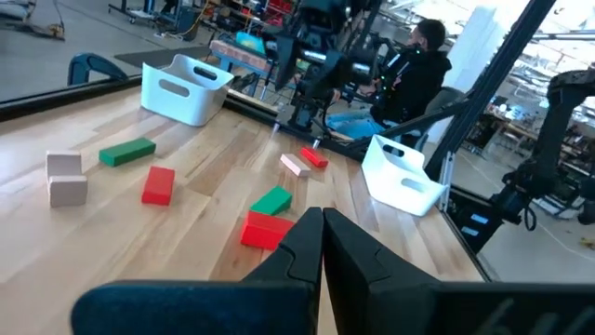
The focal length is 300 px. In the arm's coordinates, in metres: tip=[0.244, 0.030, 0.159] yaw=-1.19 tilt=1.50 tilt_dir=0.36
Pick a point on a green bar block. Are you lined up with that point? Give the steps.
Green bar block: pixel (135, 149)
Going straight down, the gripper lands: below the image
Gap right in the image ≈ -0.194 m
Gap up in the image ≈ 0.295 m
Image right, in the arm's axes = (cos(yaw), sin(yaw)) = (cos(-1.19), sin(-1.19)) = (0.372, -0.928)
Image up, in the arm's axes = (-sin(yaw), cos(yaw)) = (0.928, 0.372)
Move = gap right × image right + gap up × image up = -0.194 × (0.372, -0.928) + 0.295 × (0.928, 0.372) = (0.202, 0.290) m
Goal = tip + move = (0.244, 0.030) + (0.202, 0.290) = (0.446, 0.320) m
Distance to move = √(0.202² + 0.290²) = 0.353 m
Lined up (within 0.02 m)? 0.353 ≥ 0.02, so no
